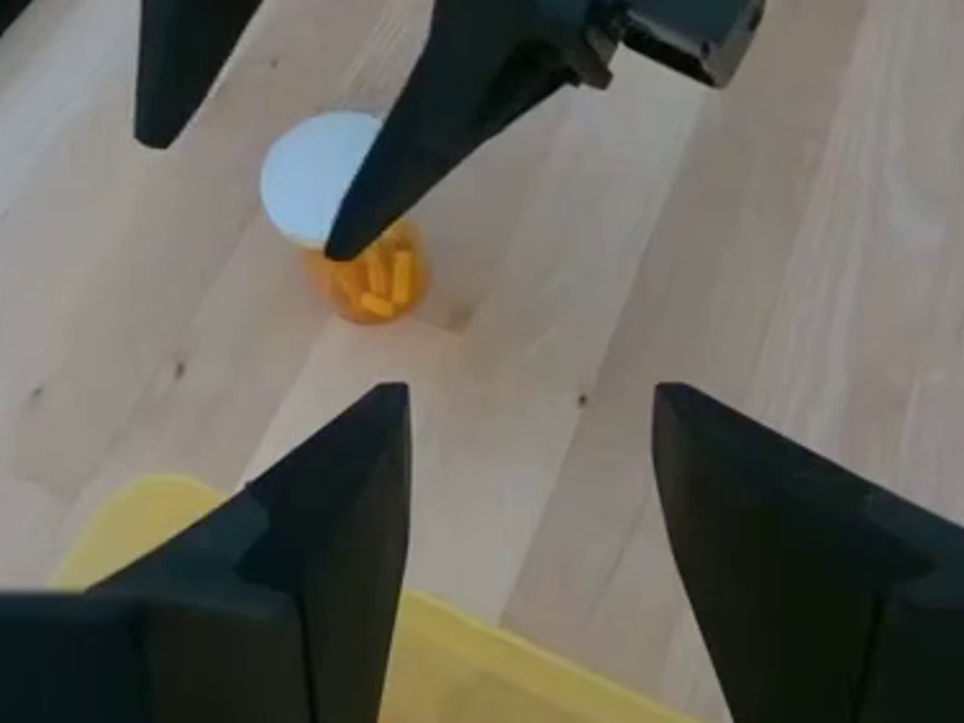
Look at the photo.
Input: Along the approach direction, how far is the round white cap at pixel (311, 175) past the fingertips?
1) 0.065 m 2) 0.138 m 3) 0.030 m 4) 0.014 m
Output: 2
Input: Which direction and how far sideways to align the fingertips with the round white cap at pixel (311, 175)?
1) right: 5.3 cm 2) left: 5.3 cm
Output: 2
